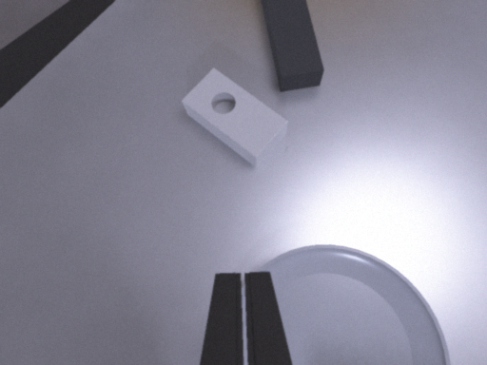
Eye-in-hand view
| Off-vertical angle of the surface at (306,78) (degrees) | 0 |
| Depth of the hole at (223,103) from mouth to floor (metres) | 0.013 |
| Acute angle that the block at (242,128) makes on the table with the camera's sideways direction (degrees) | 40 |
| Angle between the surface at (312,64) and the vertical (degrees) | 90 |
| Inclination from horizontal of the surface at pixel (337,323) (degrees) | 0 |
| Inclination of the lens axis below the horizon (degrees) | 73 |
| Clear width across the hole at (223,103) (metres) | 0.018 |
